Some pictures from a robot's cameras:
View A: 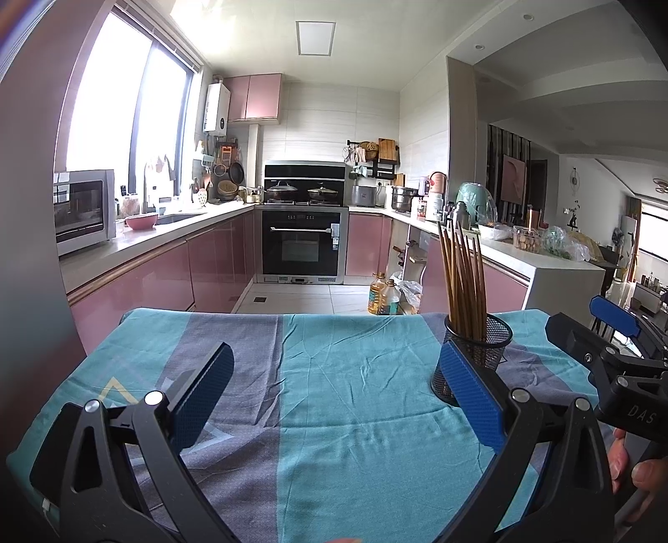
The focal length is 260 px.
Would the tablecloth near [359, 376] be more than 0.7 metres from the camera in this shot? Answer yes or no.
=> no
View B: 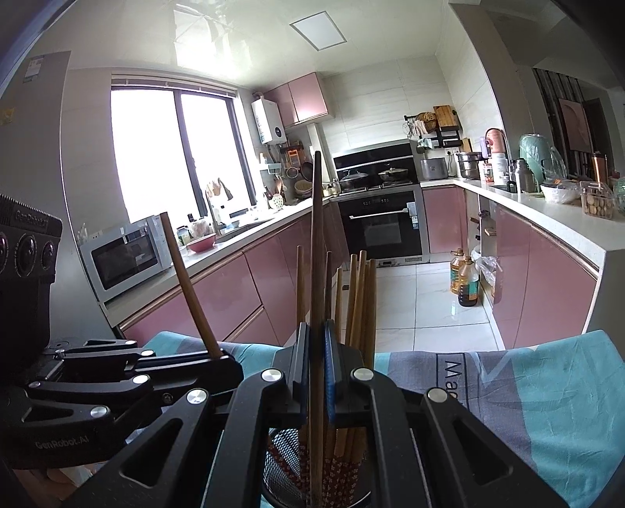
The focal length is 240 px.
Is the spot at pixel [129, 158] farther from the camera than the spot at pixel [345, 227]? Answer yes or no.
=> no
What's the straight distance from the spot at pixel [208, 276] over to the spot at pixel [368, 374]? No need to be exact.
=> roughly 0.98 metres
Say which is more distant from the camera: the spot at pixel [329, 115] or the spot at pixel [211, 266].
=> the spot at pixel [329, 115]
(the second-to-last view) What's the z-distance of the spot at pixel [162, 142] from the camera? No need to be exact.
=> roughly 1.56 metres
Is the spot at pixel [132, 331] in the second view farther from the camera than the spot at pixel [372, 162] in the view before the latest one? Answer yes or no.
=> no
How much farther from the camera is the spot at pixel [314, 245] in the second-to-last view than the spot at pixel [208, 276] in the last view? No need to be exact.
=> 1.51 metres
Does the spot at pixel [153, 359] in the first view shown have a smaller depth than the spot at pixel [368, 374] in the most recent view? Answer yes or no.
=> no
